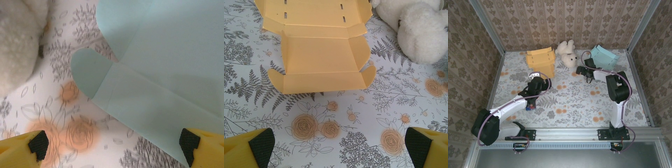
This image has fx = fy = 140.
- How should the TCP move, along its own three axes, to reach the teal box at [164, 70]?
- Right by 4 cm, then up by 4 cm, then forward by 3 cm
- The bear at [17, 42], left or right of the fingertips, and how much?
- Left by 7 cm
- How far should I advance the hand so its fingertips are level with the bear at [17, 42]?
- About 4 cm
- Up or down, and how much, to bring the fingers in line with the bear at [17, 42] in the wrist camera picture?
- Up by 6 cm
